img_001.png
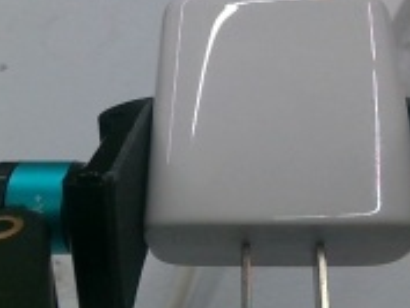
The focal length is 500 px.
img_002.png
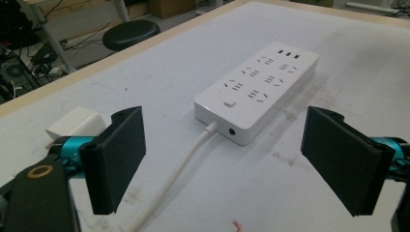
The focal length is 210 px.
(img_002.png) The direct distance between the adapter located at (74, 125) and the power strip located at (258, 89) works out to nine inches.
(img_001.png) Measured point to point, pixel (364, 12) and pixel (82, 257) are three inches apart.
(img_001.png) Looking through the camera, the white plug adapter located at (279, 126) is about four inches away.
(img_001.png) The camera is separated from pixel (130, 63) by twelve inches.
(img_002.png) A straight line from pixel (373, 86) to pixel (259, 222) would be eleven inches long.
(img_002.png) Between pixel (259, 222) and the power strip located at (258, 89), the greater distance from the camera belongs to the power strip located at (258, 89).
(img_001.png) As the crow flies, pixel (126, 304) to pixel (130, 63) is ten inches.
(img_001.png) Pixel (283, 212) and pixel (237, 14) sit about two inches from each other.
